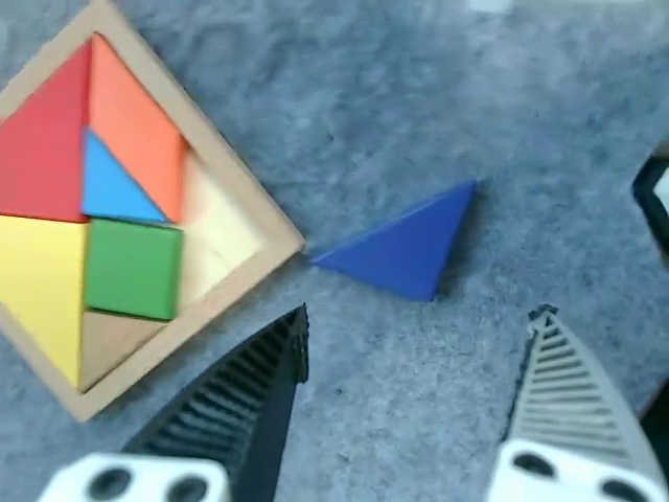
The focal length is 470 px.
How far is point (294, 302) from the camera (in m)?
0.184
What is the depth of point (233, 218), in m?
0.181
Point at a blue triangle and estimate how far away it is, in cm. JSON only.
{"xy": [400, 256], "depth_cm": 16.9}
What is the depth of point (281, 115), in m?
0.177
